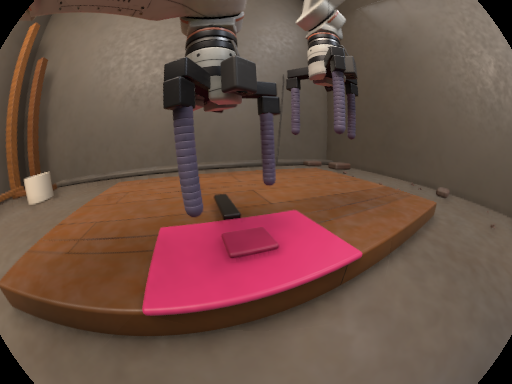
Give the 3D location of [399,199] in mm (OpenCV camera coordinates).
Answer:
(491, 26, 465)

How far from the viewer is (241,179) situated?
736mm

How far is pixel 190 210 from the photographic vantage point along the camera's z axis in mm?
141

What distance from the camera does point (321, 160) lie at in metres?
1.78

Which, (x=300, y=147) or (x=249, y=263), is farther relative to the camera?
(x=300, y=147)

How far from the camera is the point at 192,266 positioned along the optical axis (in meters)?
0.19

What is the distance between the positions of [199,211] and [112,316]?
6.33 inches

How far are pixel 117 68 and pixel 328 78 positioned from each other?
182.9cm

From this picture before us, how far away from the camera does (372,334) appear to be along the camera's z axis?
132mm

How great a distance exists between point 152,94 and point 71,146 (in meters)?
0.98

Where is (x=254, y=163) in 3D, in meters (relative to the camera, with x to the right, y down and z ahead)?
(-0.013, -0.245, 1.504)

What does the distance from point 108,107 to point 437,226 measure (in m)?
2.23

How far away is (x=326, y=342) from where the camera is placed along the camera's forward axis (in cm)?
13.9

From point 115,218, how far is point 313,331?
1.466ft

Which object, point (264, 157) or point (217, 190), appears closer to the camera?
point (264, 157)

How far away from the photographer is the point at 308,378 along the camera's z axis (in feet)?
0.32

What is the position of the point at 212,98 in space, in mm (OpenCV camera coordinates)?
(-42, -91, 151)

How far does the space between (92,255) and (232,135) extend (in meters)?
1.52

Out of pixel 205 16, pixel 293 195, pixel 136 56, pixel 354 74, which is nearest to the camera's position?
pixel 205 16

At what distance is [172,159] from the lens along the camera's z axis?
4.681 feet

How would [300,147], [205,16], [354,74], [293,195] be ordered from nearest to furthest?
[205,16], [354,74], [293,195], [300,147]

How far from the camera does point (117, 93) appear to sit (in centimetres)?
106.1

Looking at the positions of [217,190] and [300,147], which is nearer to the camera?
[217,190]
